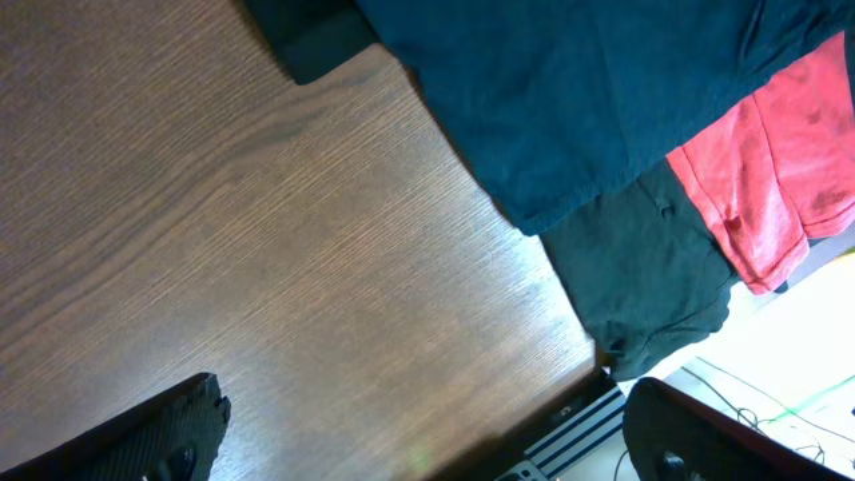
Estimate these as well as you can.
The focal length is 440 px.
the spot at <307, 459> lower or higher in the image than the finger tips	lower
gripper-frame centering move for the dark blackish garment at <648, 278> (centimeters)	right by 17.7 / down by 9.9
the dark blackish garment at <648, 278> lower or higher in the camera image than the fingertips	higher
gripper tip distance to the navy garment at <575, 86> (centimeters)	22.7
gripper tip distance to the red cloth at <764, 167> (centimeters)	34.5
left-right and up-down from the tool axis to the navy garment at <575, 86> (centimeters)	right by 9.0 / up by 4.7
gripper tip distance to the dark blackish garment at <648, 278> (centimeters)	30.5
